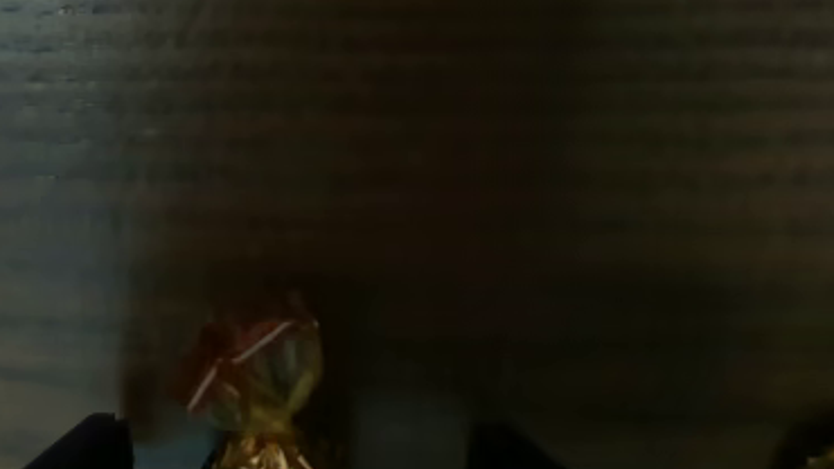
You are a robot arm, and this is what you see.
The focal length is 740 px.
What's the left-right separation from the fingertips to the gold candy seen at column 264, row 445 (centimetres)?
0.6 cm to the left
